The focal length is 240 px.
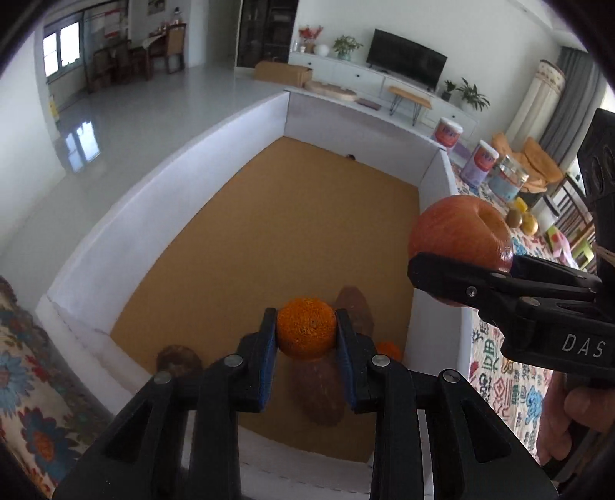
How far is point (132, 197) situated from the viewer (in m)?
0.163

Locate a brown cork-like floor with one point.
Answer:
(221, 250)

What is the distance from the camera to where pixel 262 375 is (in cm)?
7.1

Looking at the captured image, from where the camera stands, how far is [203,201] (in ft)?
0.929

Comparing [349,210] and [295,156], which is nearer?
[349,210]

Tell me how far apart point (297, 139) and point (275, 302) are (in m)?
0.330

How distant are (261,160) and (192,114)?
1843mm

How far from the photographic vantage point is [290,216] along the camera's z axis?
0.304 metres

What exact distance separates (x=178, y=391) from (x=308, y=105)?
439 millimetres

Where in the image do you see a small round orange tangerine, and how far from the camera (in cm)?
(305, 330), 9.7 cm

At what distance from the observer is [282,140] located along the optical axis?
1.353 ft

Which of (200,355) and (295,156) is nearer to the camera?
(200,355)

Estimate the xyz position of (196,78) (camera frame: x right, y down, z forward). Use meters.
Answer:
(-1.446, -2.344, 2.269)

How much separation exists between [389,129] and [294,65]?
8.736 feet

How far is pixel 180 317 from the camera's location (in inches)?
8.08

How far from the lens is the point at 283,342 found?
0.097 metres

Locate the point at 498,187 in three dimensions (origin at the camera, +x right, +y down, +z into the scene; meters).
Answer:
(0.517, -0.179, 0.458)

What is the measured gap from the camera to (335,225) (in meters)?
0.308

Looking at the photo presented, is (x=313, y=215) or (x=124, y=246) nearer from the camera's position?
(x=124, y=246)
